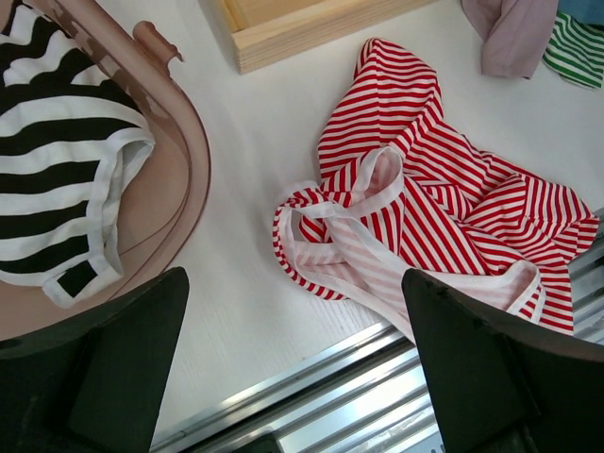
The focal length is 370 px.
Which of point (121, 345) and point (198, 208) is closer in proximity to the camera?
point (121, 345)

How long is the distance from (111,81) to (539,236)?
1.485ft

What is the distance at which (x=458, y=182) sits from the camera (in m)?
0.38

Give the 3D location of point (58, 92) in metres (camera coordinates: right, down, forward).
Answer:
(-0.209, -0.118, 0.310)

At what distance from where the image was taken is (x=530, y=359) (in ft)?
0.23

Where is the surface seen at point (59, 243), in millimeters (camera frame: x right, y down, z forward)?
(-215, 11, 321)

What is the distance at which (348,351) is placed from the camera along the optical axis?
0.38 metres

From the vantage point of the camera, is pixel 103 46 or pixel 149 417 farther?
pixel 103 46

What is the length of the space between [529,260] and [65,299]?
43.8 centimetres

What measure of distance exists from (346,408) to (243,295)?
154 millimetres

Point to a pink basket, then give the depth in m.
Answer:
(179, 160), 0.356 m

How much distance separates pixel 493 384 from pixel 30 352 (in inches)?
3.73

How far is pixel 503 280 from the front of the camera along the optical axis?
0.35 meters

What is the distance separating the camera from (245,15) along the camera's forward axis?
39.3cm

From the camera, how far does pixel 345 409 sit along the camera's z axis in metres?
0.37

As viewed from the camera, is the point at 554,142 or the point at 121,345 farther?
the point at 554,142

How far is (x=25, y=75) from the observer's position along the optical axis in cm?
31.2

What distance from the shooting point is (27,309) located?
340mm
